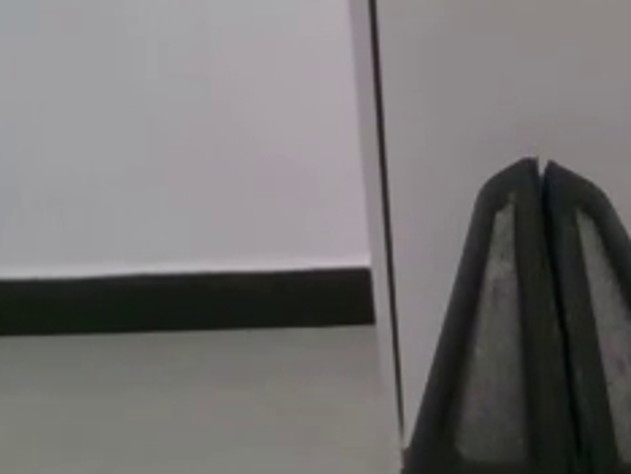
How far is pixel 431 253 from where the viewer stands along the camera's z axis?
0.56 metres

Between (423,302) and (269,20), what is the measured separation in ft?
1.13

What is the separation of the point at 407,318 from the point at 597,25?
0.23 metres

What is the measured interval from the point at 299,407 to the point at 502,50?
55.0 cm

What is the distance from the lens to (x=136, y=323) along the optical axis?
3.349 feet

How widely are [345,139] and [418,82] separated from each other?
1.287 ft

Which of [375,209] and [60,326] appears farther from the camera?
[60,326]

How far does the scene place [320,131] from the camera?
0.87 meters

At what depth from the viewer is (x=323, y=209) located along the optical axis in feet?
3.05

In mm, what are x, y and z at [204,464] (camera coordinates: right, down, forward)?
(-104, 223, 904)

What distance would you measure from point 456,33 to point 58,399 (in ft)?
2.22

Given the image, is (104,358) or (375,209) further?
(104,358)

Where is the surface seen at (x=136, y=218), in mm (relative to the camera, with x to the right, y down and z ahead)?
(-177, -19, 956)

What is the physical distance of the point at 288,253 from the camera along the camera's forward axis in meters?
0.97

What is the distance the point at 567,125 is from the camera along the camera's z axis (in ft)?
1.64

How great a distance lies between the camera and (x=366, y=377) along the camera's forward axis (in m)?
0.94

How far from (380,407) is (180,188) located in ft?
0.99

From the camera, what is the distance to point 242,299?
0.99 m

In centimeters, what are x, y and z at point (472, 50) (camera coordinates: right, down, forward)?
(8.5, -10.0, 47.2)

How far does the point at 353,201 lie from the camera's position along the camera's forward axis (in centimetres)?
92.1
